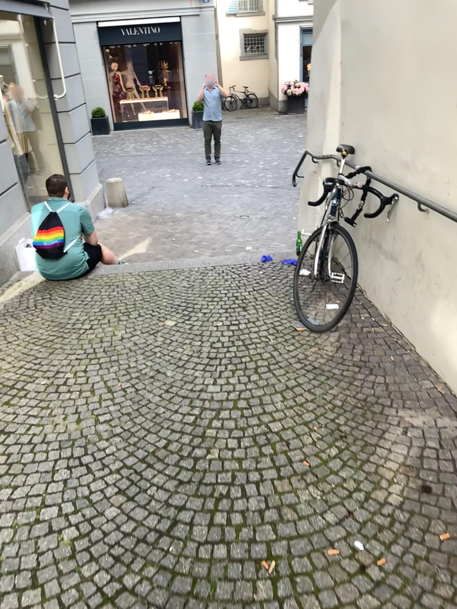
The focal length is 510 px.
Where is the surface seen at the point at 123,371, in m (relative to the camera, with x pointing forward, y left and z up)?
(2.91, 0.59, -0.42)

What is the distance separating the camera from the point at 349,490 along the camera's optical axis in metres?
1.95

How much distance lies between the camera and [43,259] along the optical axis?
427cm

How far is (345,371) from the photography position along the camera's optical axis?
273 centimetres

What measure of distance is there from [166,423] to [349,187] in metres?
1.88

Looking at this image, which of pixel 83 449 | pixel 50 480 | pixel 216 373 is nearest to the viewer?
pixel 50 480

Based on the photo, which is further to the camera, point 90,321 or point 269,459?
point 90,321

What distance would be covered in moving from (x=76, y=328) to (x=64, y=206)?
4.29ft

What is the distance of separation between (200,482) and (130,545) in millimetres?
368

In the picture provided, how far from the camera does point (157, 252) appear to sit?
16.1ft

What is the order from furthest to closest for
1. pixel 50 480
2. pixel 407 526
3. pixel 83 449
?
pixel 83 449 > pixel 50 480 > pixel 407 526

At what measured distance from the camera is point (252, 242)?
4.99 meters

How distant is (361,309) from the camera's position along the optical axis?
3.48m

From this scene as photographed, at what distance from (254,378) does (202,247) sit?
7.93ft

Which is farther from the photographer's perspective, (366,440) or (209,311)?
(209,311)

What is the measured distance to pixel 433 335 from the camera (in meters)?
2.60

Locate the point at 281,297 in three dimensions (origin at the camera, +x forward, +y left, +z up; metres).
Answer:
(3.76, -0.39, 0.00)

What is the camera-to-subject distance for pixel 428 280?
8.57 feet

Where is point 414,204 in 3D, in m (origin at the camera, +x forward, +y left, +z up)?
(2.66, -0.97, 0.49)

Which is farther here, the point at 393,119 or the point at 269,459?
the point at 393,119

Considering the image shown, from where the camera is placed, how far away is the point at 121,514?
191cm

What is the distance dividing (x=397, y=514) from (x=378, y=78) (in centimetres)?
245

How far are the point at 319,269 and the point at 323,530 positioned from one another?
92.0 inches
